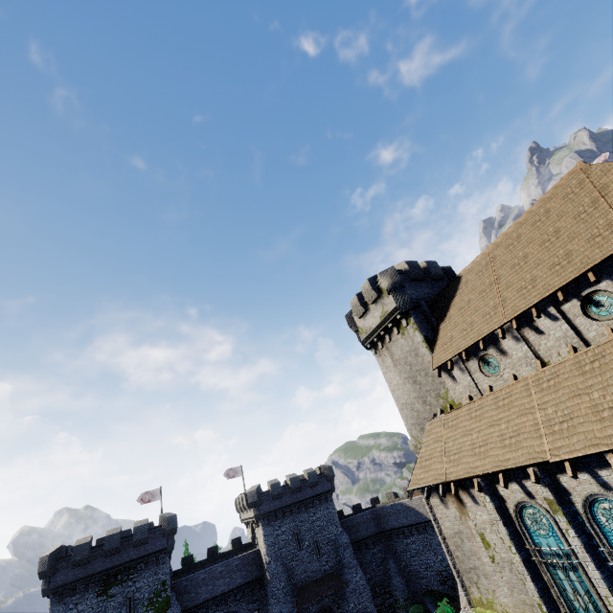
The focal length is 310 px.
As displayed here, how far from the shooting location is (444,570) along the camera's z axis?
118 feet

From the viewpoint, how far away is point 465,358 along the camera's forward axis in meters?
18.0

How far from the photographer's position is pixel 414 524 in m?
38.6

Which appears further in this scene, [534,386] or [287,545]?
[287,545]

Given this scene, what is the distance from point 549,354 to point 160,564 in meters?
39.8

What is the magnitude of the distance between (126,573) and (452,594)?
116 feet

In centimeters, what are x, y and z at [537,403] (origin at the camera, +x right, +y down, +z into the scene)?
(998, 420, 1323)

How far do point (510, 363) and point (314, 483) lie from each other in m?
32.4

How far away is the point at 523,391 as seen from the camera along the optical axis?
14.1 meters

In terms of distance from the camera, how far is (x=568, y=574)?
1193 cm

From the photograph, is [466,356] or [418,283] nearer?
[466,356]

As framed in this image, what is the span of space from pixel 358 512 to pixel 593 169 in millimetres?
48229

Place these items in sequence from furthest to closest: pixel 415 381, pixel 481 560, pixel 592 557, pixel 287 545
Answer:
pixel 287 545
pixel 415 381
pixel 481 560
pixel 592 557

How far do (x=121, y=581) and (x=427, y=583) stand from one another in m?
33.8

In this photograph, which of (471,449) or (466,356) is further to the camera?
(466,356)

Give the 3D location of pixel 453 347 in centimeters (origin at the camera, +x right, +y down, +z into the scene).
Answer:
(927, 257, 1933)

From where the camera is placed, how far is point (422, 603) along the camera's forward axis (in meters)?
36.3

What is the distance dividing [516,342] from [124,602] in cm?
4095

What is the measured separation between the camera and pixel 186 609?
106 feet

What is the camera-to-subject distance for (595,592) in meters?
11.0

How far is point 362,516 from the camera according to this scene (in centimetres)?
4138

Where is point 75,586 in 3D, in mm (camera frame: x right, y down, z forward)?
(-21579, 26136, 28594)

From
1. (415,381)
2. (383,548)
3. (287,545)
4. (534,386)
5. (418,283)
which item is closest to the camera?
(534,386)
